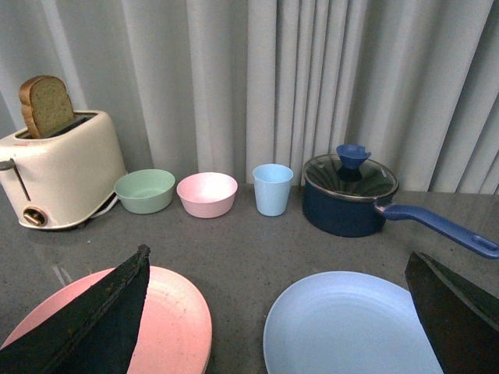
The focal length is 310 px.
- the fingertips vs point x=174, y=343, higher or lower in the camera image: Higher.
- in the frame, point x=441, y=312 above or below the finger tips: Below.
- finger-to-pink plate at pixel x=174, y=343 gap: 12.2 in.
